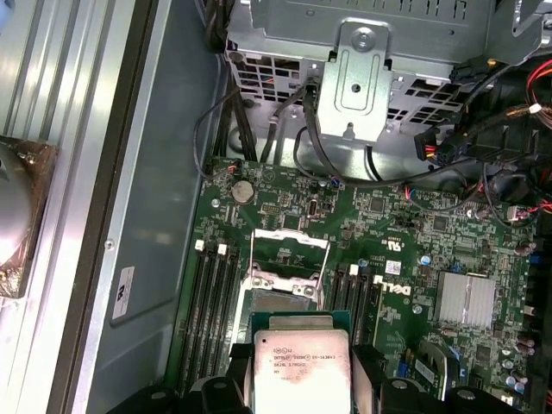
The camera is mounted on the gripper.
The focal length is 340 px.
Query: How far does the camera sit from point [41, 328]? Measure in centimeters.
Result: 34 centimeters
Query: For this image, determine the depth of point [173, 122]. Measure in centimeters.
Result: 24 centimeters
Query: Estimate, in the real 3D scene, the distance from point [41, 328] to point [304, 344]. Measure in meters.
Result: 0.32 meters
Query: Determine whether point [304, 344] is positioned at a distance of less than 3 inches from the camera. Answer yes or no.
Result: No
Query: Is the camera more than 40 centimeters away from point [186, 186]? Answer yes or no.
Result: No
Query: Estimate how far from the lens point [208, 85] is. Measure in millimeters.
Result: 297 millimeters
